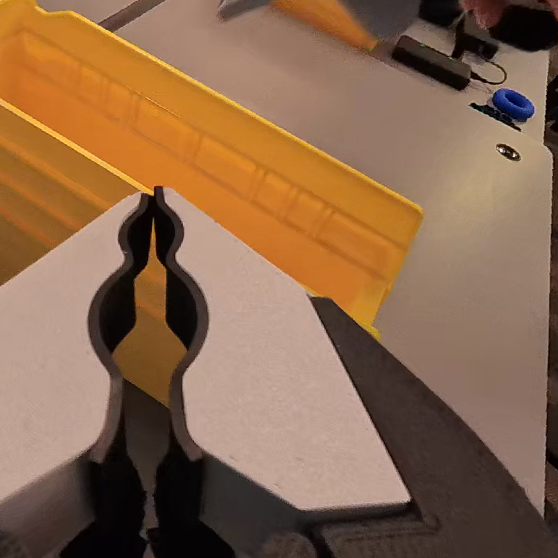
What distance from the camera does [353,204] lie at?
344mm

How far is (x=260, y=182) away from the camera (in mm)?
352

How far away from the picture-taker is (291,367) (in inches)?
3.38

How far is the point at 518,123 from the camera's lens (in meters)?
1.00

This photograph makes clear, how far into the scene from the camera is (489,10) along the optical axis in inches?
10.39

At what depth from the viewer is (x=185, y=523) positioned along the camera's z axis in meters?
0.34
